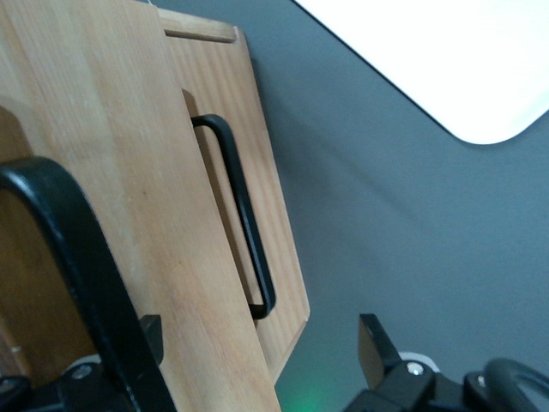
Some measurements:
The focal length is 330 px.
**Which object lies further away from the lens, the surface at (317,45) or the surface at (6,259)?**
The surface at (317,45)

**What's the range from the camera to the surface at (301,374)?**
0.471 m

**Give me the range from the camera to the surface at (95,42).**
0.142 m

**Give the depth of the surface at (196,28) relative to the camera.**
0.267 m

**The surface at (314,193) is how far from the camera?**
0.363 m

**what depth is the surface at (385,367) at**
0.103 m

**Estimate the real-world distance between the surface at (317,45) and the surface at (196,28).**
0.112 m

